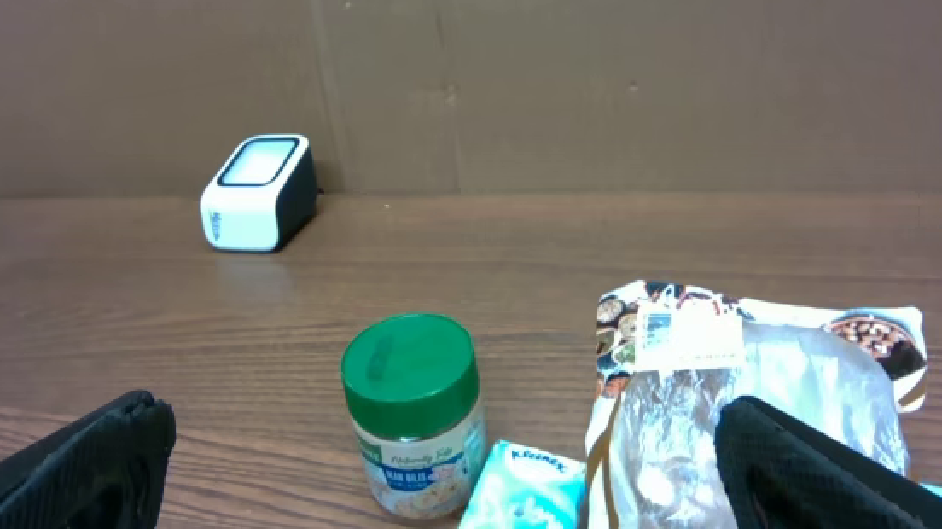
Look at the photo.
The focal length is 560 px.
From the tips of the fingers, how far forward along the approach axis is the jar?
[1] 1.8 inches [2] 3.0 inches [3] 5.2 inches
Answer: 3
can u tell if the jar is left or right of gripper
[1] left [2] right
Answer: 1
